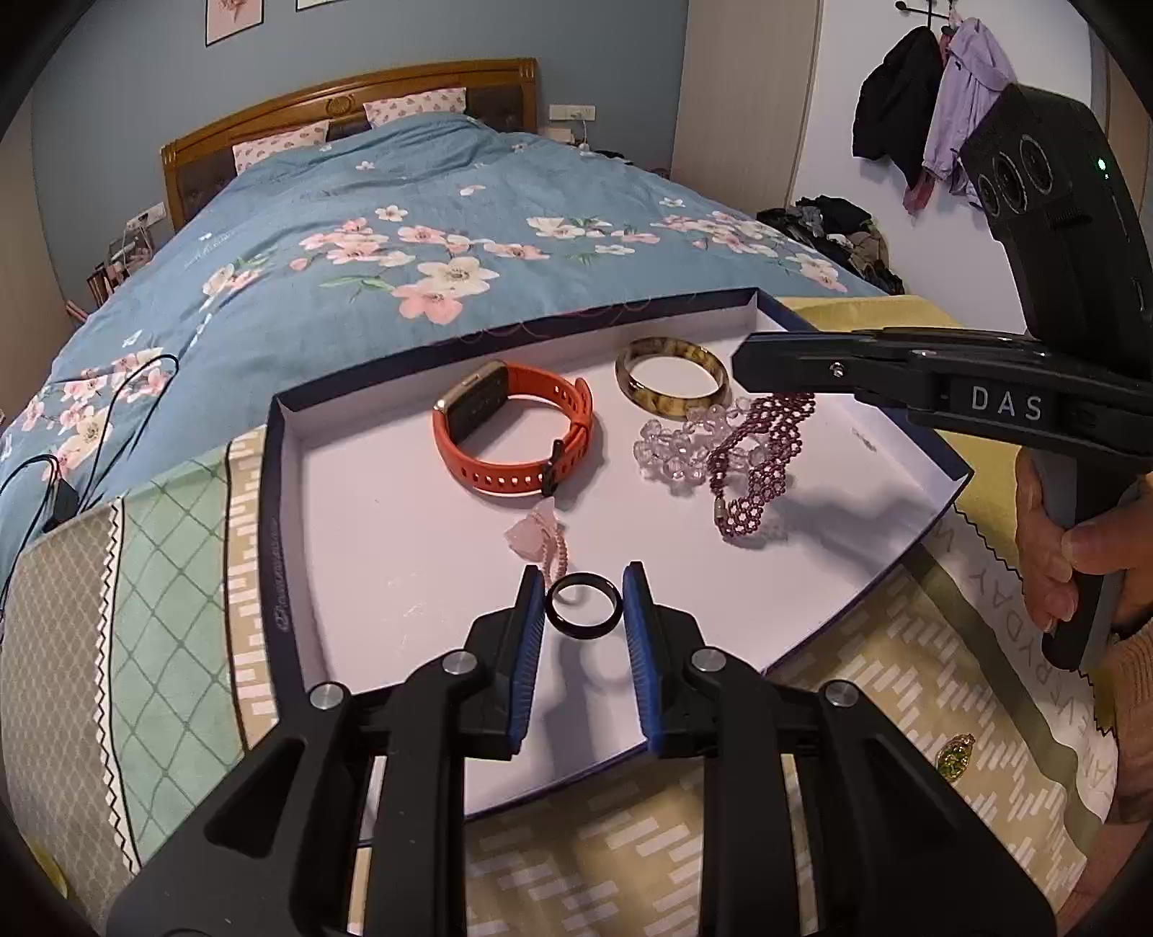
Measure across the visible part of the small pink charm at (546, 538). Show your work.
Real size ≈ 2.3 cm
Opposite edges: (526, 516), (568, 563)
Size in pixels = √((568 − 526)² + (563 − 516)²) = 63 px
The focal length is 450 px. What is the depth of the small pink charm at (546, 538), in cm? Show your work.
Distance from the camera = focal length × real size ÷ size in pixels = 450 × 2.3 ÷ 63 = 16.4 cm
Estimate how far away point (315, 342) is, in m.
0.345
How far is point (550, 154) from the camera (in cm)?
118.2
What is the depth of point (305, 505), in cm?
16.5
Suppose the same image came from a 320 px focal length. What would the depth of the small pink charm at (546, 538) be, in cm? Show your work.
Distance from the camera = focal length × real size ÷ size in pixels = 320 × 2.3 ÷ 63 = 11.7 cm
